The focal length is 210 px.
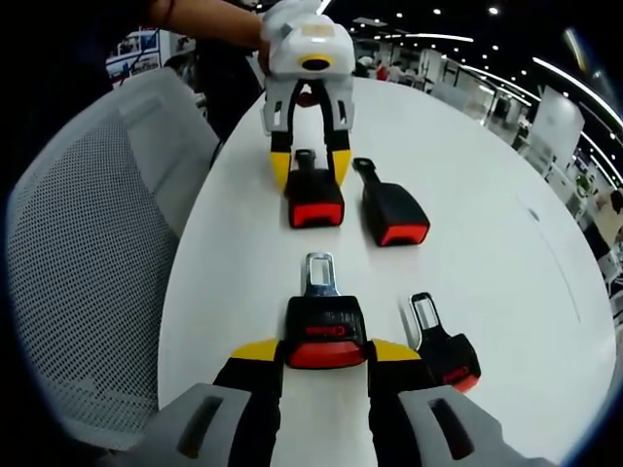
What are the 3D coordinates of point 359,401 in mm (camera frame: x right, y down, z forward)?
(29, 110, 108)

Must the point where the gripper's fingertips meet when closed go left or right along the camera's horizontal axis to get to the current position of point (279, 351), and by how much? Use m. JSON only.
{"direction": "left", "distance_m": 0.022}

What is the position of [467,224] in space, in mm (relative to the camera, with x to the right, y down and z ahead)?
(197, -22, 219)

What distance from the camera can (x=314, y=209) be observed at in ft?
0.59

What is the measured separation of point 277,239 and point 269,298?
58 millimetres

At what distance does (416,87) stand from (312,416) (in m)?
5.43

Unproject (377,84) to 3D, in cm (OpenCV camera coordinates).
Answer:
(36.0, -94.7, 94.6)

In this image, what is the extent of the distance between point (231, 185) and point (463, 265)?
0.945 ft

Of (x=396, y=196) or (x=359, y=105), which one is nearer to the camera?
(x=396, y=196)

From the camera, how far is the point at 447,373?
0.296 ft

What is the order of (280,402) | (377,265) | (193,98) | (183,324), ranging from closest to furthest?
(280,402)
(183,324)
(377,265)
(193,98)

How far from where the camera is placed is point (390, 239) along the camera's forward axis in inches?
6.90

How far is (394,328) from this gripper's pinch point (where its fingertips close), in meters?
0.06

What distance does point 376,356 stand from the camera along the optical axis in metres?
0.08

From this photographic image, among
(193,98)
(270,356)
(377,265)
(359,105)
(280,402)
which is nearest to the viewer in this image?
(270,356)

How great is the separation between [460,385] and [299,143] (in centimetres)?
36.6

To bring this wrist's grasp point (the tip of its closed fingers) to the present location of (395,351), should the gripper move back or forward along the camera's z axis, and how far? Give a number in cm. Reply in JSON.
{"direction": "back", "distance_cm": 4.2}

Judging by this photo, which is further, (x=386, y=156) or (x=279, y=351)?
(x=386, y=156)

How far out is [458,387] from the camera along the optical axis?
8.4 cm

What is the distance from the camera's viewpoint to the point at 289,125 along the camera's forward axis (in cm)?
18.8

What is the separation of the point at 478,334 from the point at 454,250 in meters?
0.10

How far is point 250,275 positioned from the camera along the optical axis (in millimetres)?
166

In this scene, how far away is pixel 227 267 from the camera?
169 mm

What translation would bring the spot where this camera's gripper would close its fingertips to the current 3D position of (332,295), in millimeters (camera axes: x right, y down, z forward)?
(7, -23, 18)

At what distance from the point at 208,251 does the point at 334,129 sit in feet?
0.57

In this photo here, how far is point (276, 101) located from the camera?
17.0 centimetres

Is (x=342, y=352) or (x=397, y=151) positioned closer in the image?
(x=342, y=352)
